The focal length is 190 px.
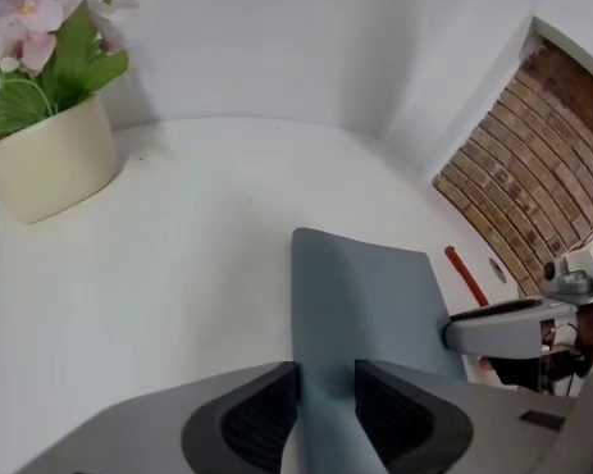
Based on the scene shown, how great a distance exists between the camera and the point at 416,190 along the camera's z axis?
0.370 metres

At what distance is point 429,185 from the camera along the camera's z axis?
0.442 metres

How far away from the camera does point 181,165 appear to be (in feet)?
0.645

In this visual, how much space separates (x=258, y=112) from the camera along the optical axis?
346 mm

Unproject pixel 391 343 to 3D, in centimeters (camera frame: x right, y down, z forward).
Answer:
(6.9, 7.9, 11.9)

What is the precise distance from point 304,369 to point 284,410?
0.029 metres

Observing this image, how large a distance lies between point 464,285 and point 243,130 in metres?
0.405

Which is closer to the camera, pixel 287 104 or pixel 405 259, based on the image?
pixel 405 259

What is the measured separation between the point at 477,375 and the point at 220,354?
23.6cm

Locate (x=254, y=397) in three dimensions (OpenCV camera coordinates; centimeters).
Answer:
(-1.9, 6.2, 6.1)

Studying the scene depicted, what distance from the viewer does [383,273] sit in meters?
0.156

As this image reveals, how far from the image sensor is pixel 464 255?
0.857 feet

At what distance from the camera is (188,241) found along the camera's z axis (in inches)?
5.60

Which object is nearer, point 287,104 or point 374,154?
point 287,104

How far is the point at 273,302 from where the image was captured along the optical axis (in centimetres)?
12.9

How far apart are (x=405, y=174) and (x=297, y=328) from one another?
1.441ft

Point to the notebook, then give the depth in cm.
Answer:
(355,319), 12.7 cm

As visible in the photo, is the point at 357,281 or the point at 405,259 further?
the point at 405,259
